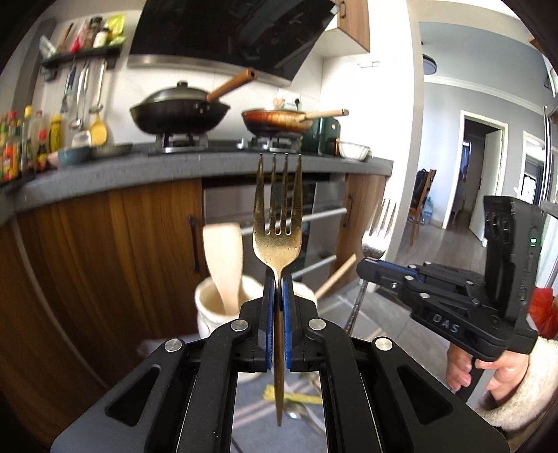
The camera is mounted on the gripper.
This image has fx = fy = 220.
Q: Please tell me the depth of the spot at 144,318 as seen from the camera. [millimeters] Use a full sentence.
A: Measured from the camera, the spot at 144,318 is 454 mm away.
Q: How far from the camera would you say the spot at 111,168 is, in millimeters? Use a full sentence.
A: The z-distance from the camera to the spot at 111,168 is 291 mm.
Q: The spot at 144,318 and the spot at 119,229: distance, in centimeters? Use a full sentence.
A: The 3D distance between the spot at 144,318 and the spot at 119,229 comes to 25.6 cm.
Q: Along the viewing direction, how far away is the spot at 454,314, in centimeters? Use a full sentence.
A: From the viewpoint of this photo, the spot at 454,314 is 9.3 cm away.
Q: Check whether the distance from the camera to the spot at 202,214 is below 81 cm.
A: Yes
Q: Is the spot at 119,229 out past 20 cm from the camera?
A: Yes
